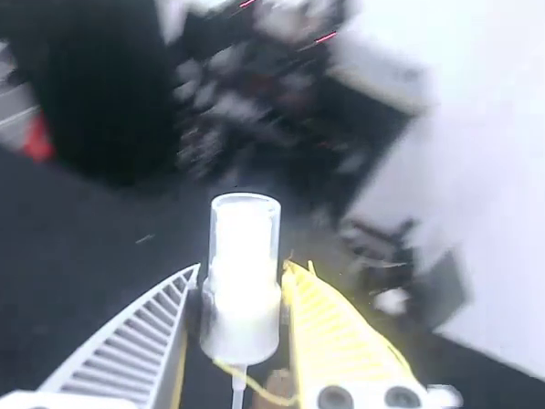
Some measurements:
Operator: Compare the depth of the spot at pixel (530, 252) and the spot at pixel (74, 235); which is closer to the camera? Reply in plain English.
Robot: The spot at pixel (74, 235) sits closer.
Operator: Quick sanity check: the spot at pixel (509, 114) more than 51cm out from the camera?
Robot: yes
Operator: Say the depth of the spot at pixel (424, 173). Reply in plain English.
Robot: Roughly 143cm from the viewpoint.
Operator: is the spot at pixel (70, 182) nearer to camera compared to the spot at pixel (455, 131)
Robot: yes
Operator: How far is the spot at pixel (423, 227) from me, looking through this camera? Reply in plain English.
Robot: 151cm, roughly.
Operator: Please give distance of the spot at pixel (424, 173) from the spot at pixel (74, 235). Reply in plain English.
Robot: Around 123cm, point to point.
